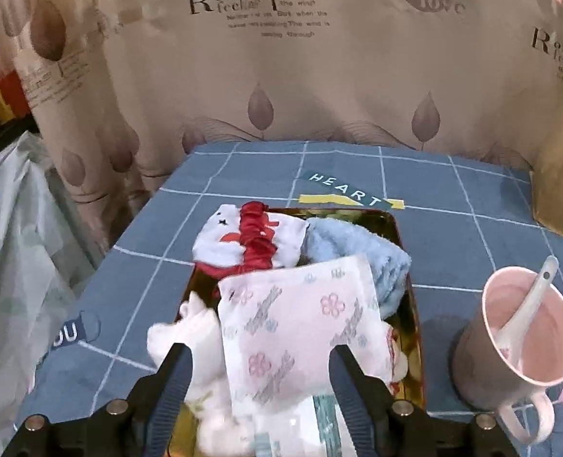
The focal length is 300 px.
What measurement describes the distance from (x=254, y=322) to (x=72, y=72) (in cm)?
56.9

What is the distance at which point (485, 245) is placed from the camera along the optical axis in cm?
29.3

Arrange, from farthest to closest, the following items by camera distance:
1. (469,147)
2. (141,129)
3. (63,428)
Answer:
(141,129) > (469,147) > (63,428)

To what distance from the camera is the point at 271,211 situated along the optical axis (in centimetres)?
28.4

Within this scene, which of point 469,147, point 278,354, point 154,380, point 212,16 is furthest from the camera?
point 469,147

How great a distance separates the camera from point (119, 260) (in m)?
0.31

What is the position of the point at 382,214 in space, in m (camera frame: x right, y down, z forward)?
(0.098, -0.015, 0.275)

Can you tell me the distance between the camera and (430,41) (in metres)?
0.34

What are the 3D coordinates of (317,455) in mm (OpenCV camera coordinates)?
(23, 126, 130)

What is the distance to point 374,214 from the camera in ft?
0.91

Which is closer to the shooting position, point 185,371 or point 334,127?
point 185,371

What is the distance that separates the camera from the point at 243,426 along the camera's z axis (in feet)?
0.50

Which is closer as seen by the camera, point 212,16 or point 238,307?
point 238,307

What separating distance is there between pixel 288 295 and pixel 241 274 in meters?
0.03

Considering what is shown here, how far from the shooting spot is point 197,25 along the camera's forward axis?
1.278 feet

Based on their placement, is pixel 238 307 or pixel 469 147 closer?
pixel 238 307

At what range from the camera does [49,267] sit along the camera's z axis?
0.50 meters

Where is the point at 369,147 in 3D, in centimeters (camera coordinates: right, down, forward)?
(14.8, -13.9, 47.3)

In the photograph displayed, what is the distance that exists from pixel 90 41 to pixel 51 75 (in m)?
0.11

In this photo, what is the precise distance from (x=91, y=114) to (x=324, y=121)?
455mm

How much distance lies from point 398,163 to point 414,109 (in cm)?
10.5

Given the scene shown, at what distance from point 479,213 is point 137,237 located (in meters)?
0.45

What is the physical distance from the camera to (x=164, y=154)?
0.55 meters
